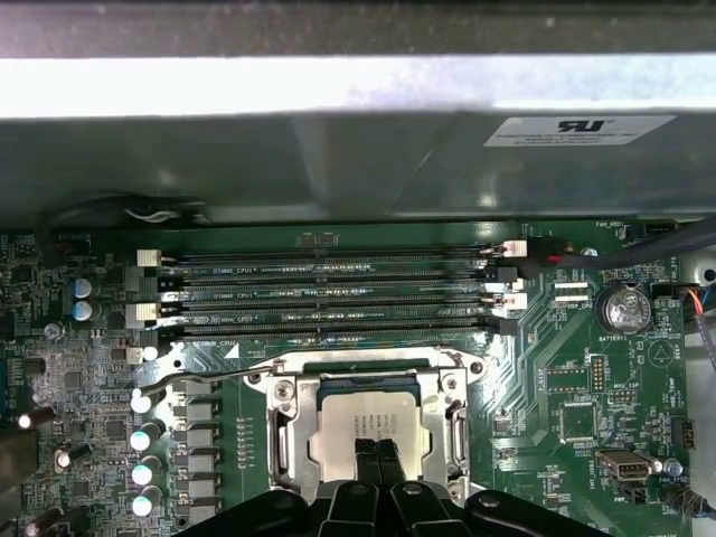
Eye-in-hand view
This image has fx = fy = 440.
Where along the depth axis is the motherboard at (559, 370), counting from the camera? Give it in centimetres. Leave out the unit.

19.3

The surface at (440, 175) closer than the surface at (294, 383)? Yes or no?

Yes

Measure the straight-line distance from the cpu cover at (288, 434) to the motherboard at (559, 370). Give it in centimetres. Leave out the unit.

12.0

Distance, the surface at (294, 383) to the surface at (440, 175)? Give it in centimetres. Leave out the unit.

10.7

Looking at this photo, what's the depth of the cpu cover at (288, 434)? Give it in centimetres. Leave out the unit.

17.9

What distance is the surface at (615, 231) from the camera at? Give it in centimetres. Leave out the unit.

19.5

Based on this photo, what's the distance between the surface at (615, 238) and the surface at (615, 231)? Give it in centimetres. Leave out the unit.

0.4

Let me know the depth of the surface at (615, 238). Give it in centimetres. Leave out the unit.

19.5

